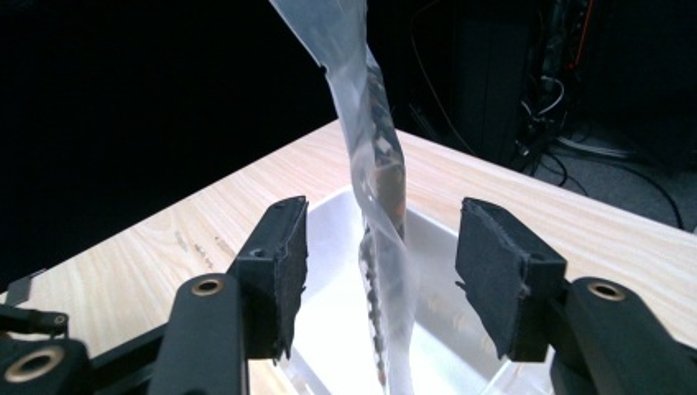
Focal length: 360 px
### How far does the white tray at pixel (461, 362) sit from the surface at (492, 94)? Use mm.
Around 1194 mm.

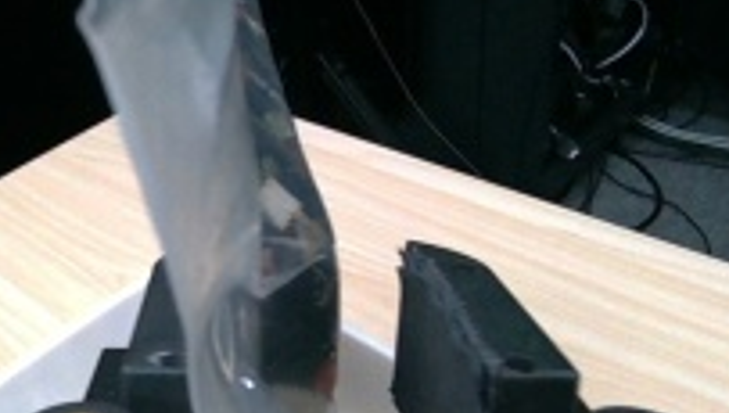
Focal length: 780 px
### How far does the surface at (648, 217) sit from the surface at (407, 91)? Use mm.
Around 498 mm.

